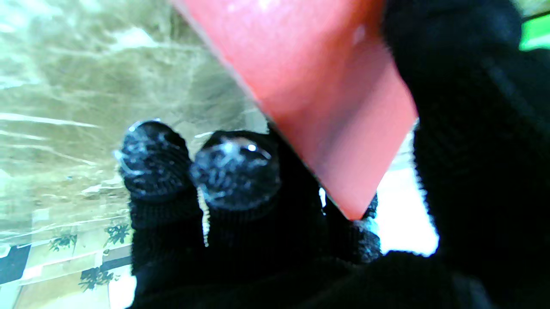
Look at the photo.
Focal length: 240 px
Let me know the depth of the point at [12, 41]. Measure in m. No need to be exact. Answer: About 0.06 metres from the camera.
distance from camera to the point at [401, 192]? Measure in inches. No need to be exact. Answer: 13 inches.
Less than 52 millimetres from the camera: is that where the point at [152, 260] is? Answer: no
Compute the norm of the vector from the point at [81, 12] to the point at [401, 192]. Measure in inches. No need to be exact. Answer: roughly 14 inches
